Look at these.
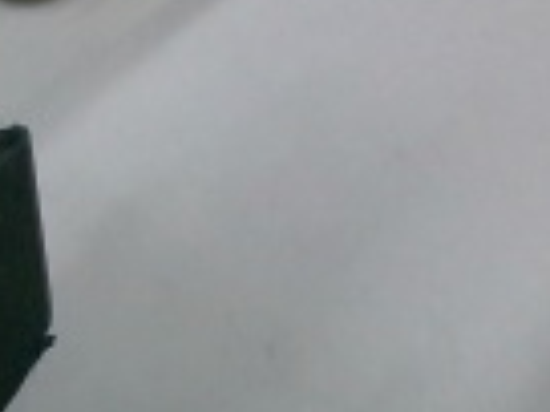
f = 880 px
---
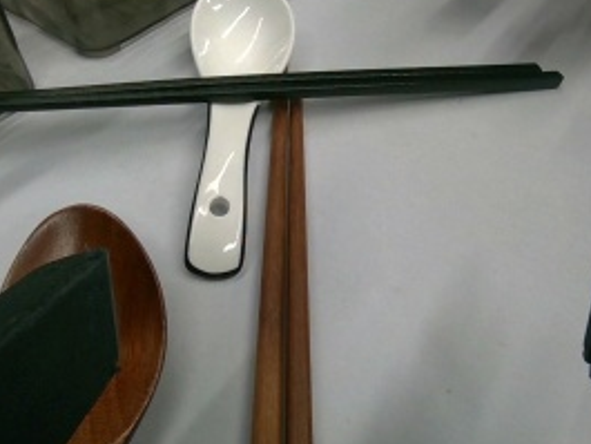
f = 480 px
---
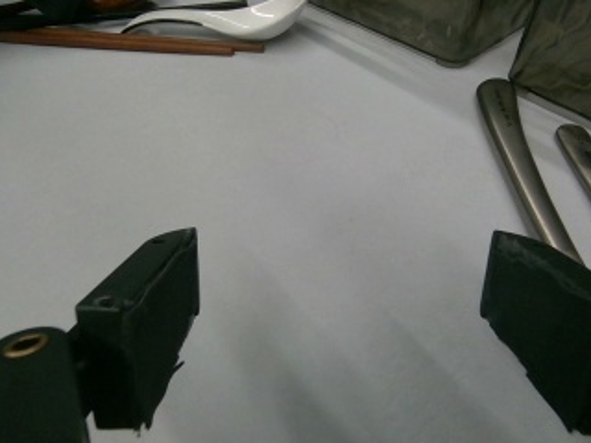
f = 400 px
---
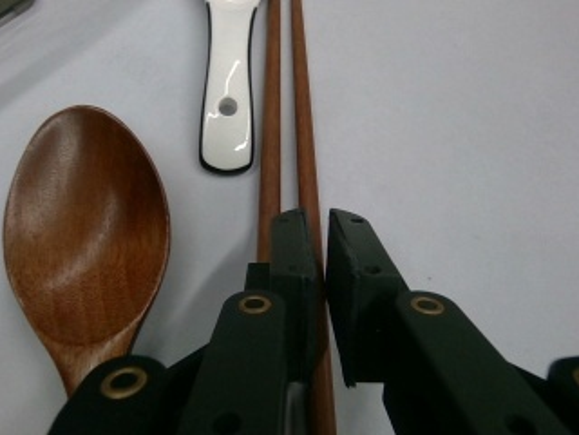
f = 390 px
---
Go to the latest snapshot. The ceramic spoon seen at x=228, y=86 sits 12.8 centimetres from the camera.
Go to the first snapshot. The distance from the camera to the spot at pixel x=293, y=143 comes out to 18.6 centimetres.
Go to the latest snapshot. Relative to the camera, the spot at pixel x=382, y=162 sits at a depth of 13.6 centimetres.
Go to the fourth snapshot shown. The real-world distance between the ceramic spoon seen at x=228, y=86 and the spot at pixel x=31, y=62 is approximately 7.5 centimetres.
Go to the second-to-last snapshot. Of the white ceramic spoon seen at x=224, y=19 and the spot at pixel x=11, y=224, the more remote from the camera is the white ceramic spoon seen at x=224, y=19.
